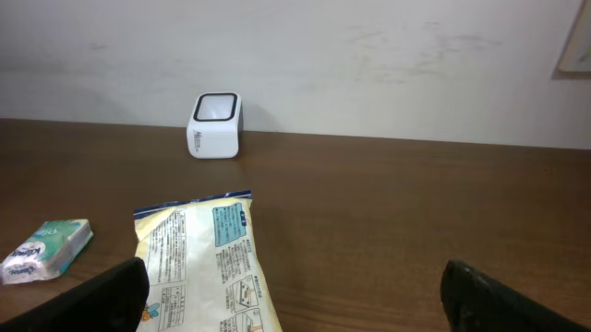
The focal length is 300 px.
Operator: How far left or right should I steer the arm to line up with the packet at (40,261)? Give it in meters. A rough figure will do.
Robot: left by 0.24 meters
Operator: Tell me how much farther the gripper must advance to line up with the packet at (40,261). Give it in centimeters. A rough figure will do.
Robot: 15 centimeters
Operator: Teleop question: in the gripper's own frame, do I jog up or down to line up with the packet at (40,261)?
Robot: down
